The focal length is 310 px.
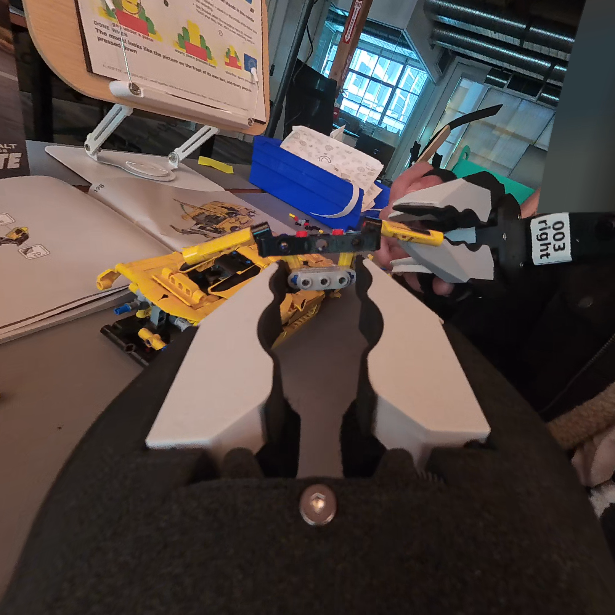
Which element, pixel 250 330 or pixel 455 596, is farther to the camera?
pixel 250 330

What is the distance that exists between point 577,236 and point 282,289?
0.752 feet

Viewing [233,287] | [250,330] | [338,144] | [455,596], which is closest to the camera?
[455,596]

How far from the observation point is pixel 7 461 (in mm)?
162

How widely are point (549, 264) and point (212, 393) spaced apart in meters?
0.274

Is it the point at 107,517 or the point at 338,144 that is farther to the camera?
the point at 338,144

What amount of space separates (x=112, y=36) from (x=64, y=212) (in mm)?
206

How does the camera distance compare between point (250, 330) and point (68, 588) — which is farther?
point (250, 330)

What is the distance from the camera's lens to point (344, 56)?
3803mm

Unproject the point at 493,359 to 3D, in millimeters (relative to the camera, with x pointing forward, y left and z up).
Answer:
(407, -254, -70)

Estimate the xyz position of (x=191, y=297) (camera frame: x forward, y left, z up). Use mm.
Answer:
(222, 81, 8)

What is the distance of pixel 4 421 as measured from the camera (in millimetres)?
175

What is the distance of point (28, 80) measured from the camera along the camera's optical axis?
58.80 inches

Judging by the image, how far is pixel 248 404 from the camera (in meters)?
0.072

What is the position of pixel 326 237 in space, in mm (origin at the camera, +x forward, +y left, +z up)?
(131, -9, 31)

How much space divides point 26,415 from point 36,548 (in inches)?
6.67

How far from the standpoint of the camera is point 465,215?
199 mm

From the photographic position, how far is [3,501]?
0.493 ft

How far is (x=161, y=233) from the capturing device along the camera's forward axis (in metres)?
0.353

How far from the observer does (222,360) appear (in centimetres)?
8.4

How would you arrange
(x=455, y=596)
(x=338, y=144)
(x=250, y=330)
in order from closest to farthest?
1. (x=455, y=596)
2. (x=250, y=330)
3. (x=338, y=144)

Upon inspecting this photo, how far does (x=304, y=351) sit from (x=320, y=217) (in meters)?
0.419
